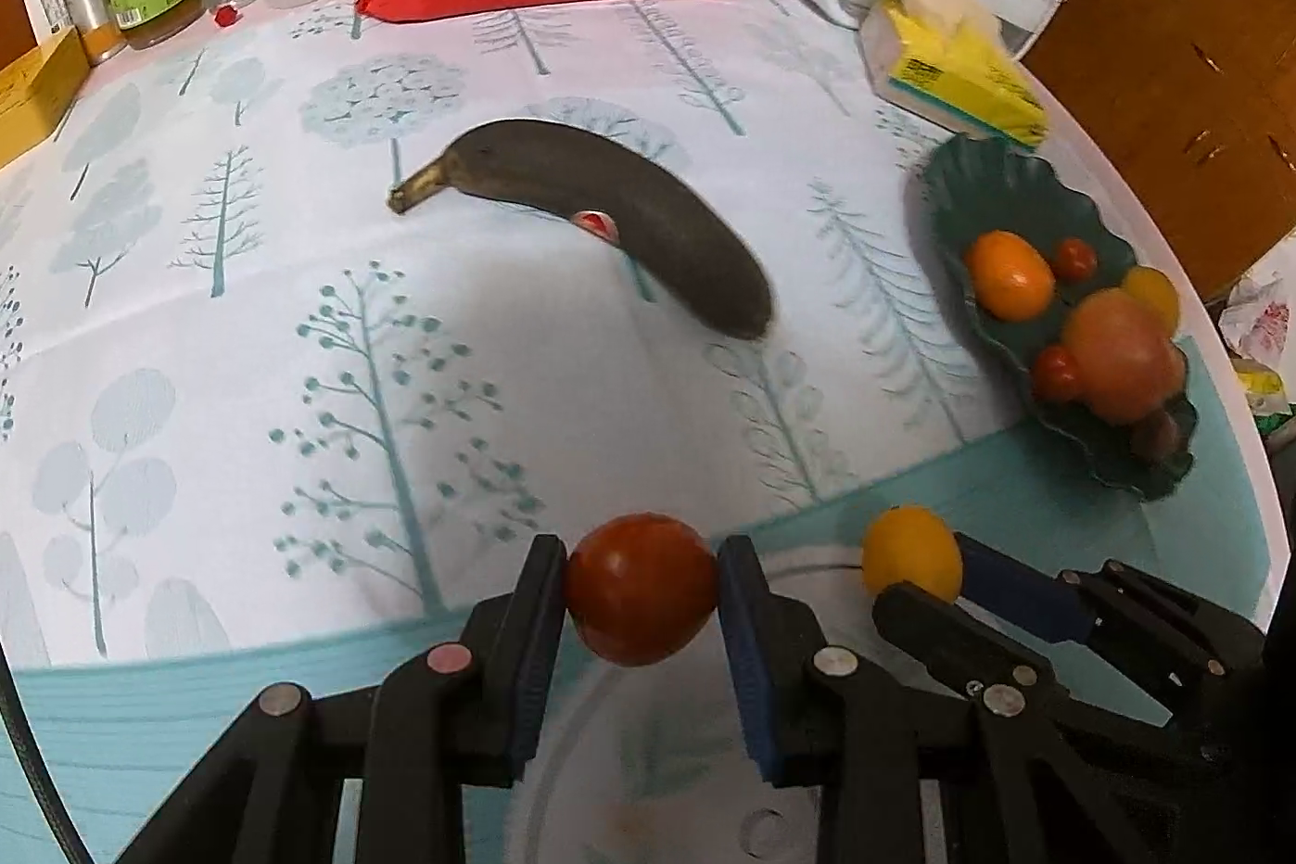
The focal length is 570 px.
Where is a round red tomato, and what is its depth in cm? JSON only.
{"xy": [641, 603], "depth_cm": 10.7}
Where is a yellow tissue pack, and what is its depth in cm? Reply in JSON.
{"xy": [952, 69], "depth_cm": 28.0}
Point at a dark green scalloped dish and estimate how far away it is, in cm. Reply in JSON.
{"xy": [989, 190], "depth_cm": 27.9}
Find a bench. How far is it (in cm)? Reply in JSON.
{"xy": [173, 357], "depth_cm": 16.0}
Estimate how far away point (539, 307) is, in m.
0.196
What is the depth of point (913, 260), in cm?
24.8
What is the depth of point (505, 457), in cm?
17.2
